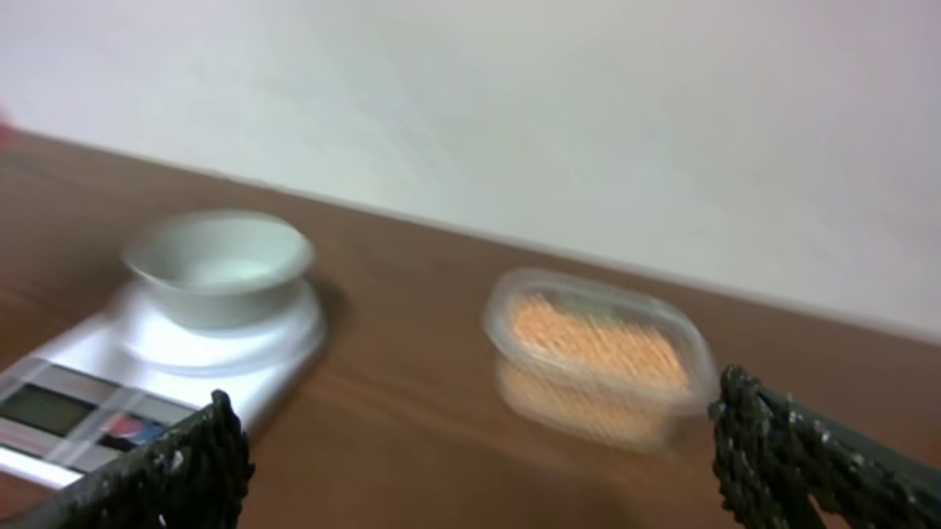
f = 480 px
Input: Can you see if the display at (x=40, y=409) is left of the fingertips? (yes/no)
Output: Yes
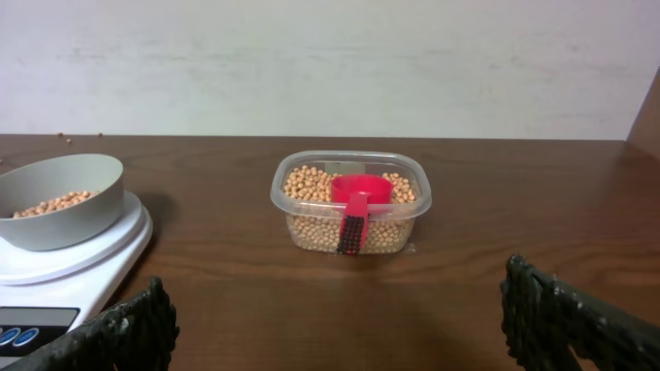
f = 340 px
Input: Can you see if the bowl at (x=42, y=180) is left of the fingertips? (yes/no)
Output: Yes
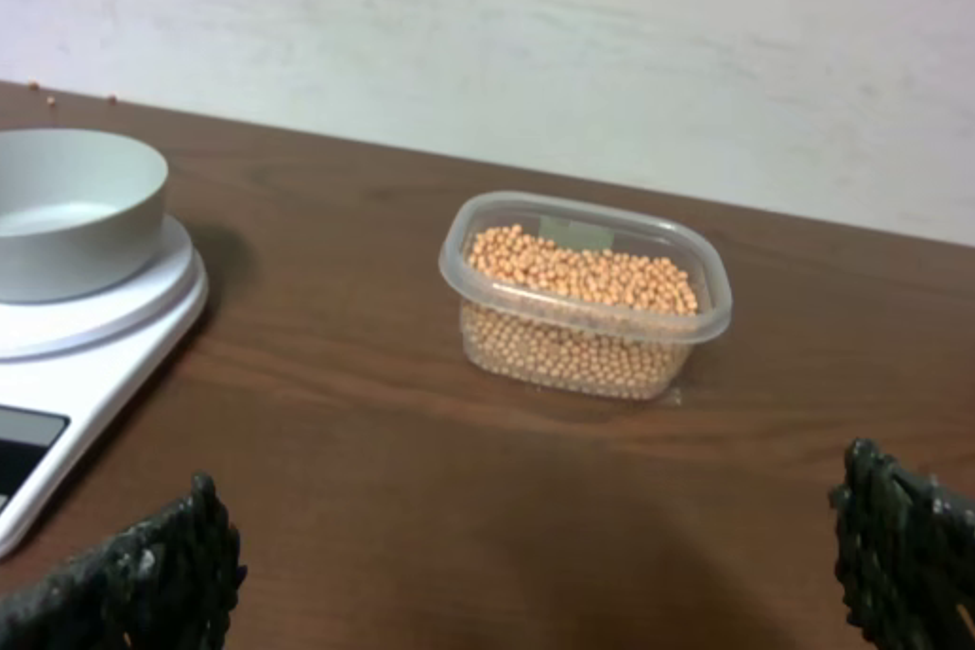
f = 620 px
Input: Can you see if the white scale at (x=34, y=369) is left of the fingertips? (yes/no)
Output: Yes
